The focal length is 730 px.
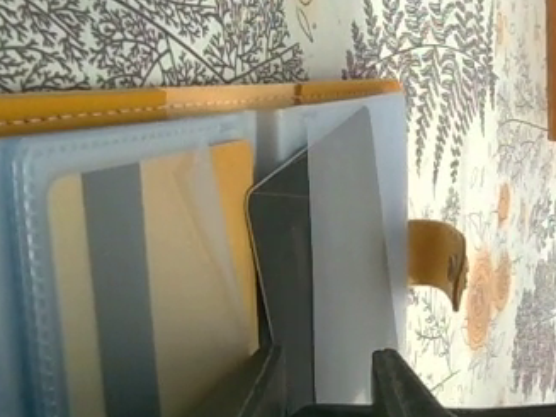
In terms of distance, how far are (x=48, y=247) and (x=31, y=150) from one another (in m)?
0.012

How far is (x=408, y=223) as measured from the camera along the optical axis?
0.214 m

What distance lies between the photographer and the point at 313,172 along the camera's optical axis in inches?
6.43

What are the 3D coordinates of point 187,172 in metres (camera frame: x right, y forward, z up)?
(-0.015, 0.123, 0.006)

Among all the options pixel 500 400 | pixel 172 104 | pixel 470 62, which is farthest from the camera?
pixel 500 400

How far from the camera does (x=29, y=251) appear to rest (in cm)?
9.3

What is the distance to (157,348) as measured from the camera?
0.116 meters

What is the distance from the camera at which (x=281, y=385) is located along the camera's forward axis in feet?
0.450

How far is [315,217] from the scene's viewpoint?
0.163 meters

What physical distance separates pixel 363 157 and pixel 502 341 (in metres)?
0.215

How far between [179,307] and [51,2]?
50 mm

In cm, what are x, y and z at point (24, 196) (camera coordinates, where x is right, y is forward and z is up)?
(-3.1, 9.2, 0.1)

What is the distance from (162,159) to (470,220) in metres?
0.210

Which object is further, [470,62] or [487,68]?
[487,68]

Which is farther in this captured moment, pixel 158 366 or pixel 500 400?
pixel 500 400

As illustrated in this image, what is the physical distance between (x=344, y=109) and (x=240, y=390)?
83 mm

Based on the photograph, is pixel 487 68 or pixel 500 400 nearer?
pixel 487 68

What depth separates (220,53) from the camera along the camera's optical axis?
0.481 ft

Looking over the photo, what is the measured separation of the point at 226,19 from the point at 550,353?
1.340 ft

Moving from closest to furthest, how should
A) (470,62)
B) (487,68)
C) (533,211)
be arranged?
(470,62) → (487,68) → (533,211)

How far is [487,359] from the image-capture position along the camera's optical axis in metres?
0.335

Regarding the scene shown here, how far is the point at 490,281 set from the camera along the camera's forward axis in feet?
1.090

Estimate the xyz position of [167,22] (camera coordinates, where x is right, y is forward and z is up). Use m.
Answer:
(-0.019, 0.133, 0.032)
